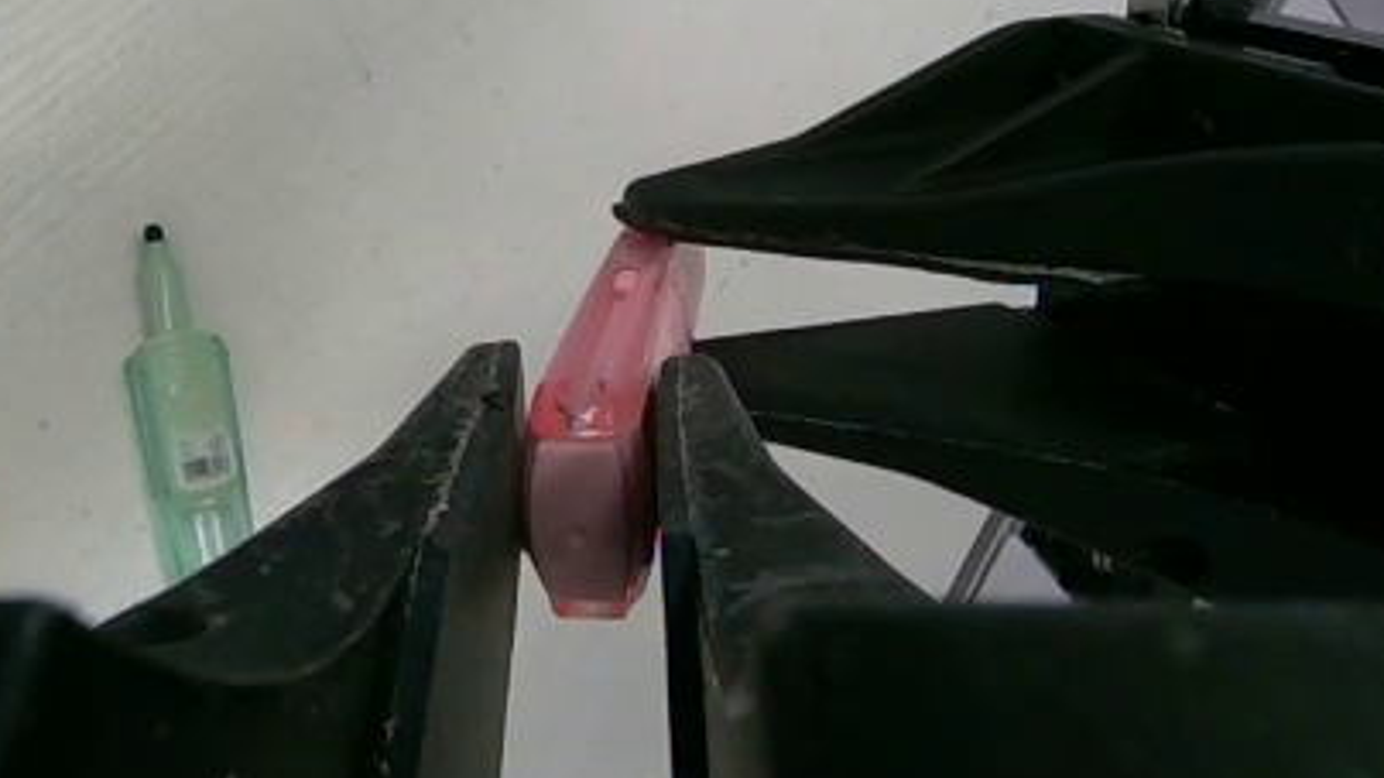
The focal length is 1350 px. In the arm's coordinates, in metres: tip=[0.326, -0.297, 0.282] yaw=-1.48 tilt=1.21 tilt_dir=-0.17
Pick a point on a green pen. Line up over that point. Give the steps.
Green pen: at (176, 371)
Where the gripper would land: (593, 383)
Error right in the image ≈ 0.018 m, after correcting for the viewing angle (in raw pixels, the point is left of the landing spot)
Error up in the image ≈ 0.032 m
Image right, in the arm's axes = (cos(yaw), sin(yaw)) = (cos(-1.48), sin(-1.48)) = (0.091, -0.996)
Image up, in the arm's axes = (-sin(yaw), cos(yaw)) = (0.996, 0.091)
Move = error right * image right + error up * image up = 0.018 * (0.091, -0.996) + 0.032 * (0.996, 0.091) = (0.034, -0.015) m
Goal = tip + move = (0.326, -0.297) + (0.034, -0.015) = (0.360, -0.312) m
Distance to move = sqrt(0.034^2 + (-0.015)^2) = 0.037 m
Lined up already (within 0.02 m)? 0.037 >= 0.02, so no
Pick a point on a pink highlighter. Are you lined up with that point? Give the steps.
Pink highlighter: at (587, 491)
Where the gripper would land: (593, 383)
Error right in the image ≈ -0.007 m
Error up in the image ≈ -0.012 m
Image right, in the arm's axes = (cos(yaw), sin(yaw)) = (cos(-1.48), sin(-1.48)) = (0.091, -0.996)
Image up, in the arm's axes = (-sin(yaw), cos(yaw)) = (0.996, 0.091)
Move = error right * image right + error up * image up = -0.007 * (0.091, -0.996) + (-0.012) * (0.996, 0.091) = (-0.013, 0.006) m
Goal = tip + move = (0.326, -0.297) + (-0.013, 0.006) = (0.313, -0.291) m
Distance to move = sqrt((-0.013)^2 + 0.006^2) = 0.014 m
Lined up (within 0.02 m)? 0.014 < 0.02, so yes
